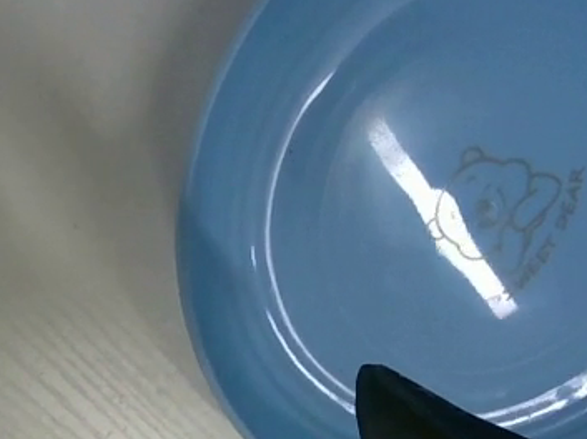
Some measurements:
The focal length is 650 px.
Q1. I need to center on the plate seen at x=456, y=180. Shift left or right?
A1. For the plate seen at x=456, y=180, it's right.

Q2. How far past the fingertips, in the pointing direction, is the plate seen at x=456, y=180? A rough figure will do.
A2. 69mm or so.

